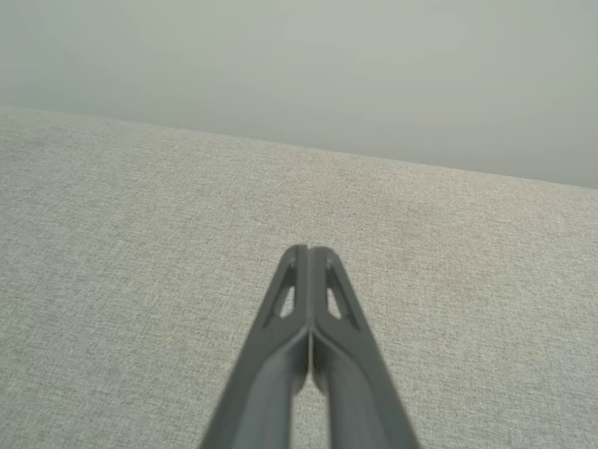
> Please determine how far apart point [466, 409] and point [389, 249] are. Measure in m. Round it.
0.12
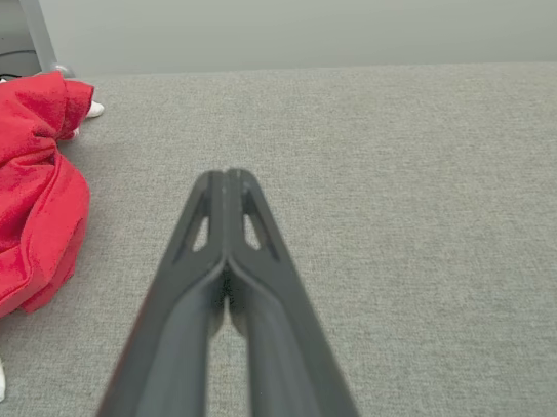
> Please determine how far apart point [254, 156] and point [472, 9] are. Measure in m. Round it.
0.44
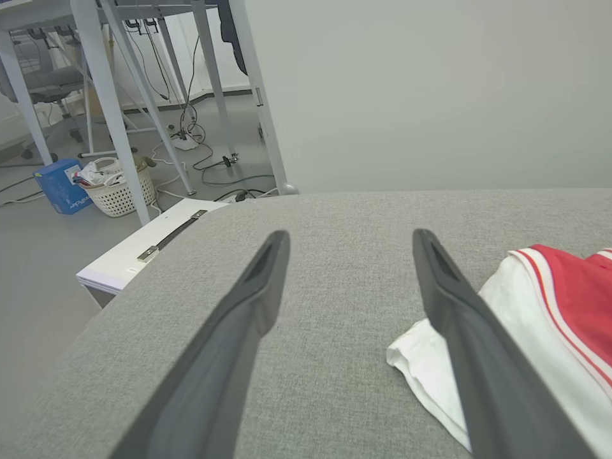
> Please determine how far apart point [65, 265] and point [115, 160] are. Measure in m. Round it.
0.55
